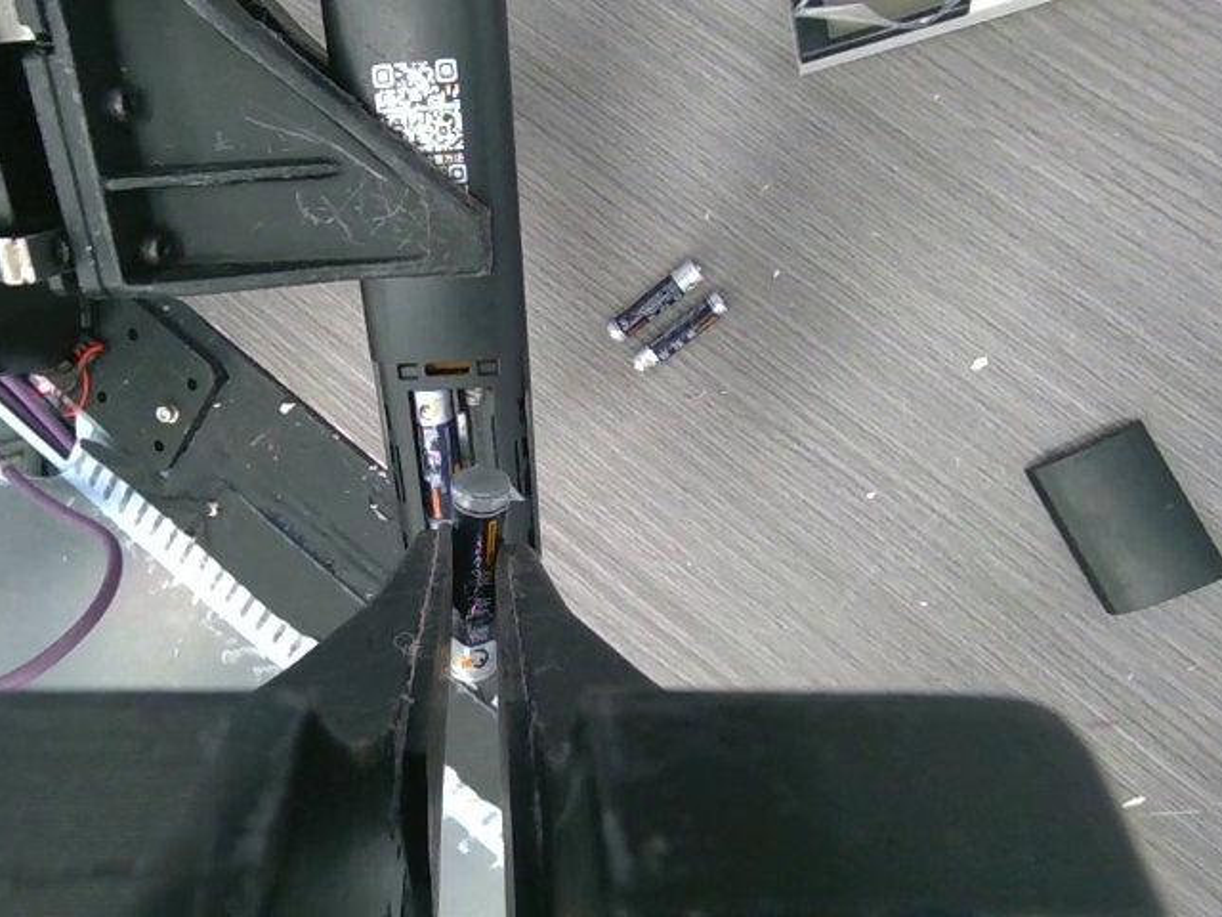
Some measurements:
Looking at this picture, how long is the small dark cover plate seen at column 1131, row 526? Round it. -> 0.06 metres
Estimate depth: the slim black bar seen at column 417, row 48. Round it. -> 0.17 metres
